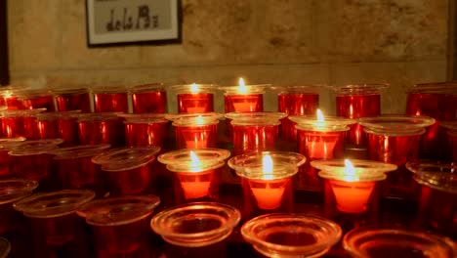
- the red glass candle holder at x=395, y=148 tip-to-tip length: 2.6 inches
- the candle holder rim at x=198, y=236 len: 2.5 inches
